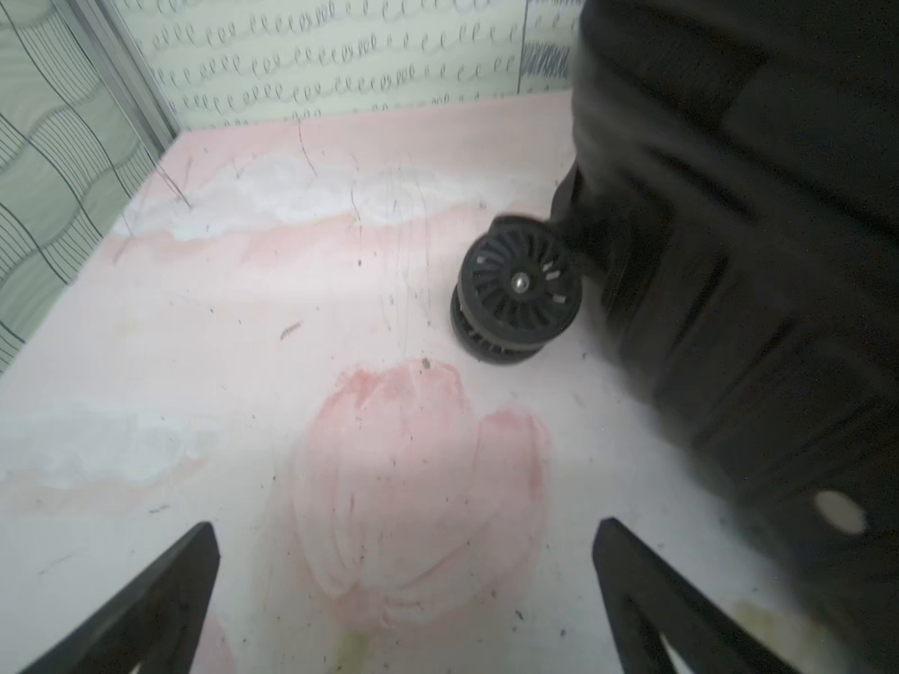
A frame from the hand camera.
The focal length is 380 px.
How should I move — left/right, up/down — so the gripper aims at the wheel at column 516, row 298? (in millimeters) Right: 46 mm and up: 28 mm
How far does the camera sit from the wheel at column 516, row 298? (in millimeters) 157 mm
